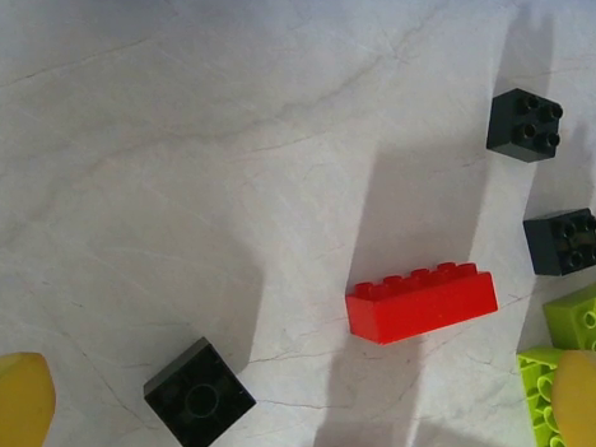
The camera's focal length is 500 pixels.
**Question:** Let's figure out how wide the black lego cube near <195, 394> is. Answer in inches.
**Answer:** 1.2 in

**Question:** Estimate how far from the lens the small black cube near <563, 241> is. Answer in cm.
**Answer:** 26.7 cm

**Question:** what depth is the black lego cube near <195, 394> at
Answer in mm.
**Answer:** 197 mm

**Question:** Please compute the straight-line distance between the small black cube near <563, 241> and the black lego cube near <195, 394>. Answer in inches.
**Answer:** 8.0 in

